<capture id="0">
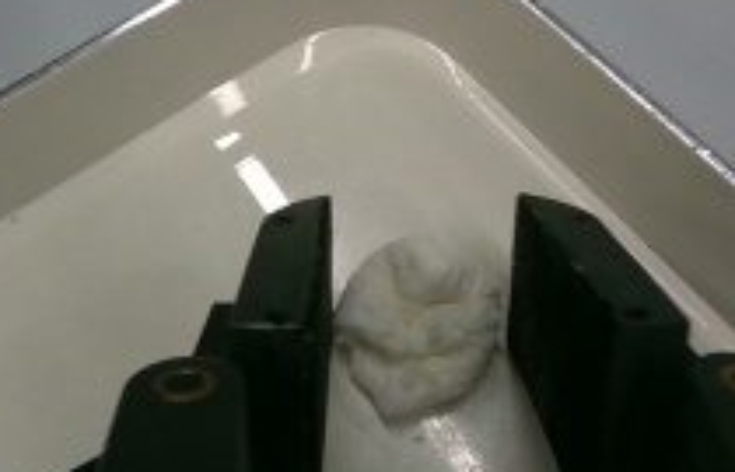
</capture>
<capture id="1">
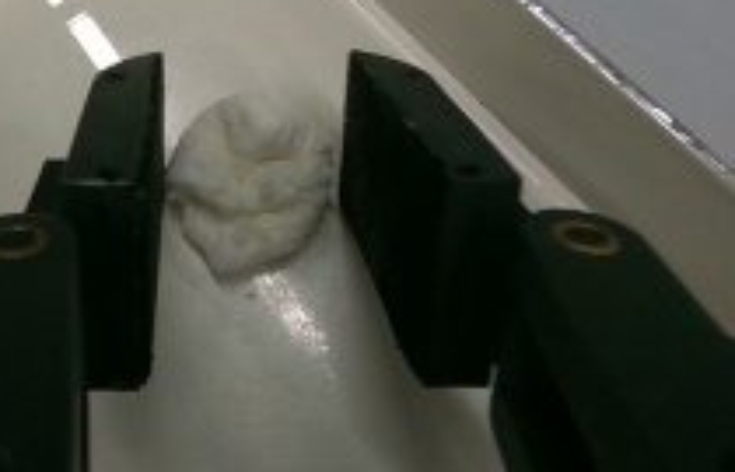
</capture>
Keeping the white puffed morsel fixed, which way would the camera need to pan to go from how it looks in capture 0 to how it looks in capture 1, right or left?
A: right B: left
A
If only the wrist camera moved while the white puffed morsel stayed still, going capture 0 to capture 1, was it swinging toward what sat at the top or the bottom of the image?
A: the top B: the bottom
B
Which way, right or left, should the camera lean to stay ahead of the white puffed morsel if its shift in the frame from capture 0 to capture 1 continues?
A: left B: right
A
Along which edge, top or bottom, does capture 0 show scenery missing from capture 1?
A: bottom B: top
B
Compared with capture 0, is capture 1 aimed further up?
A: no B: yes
A
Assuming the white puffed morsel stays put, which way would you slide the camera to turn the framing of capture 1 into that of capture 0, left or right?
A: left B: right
A
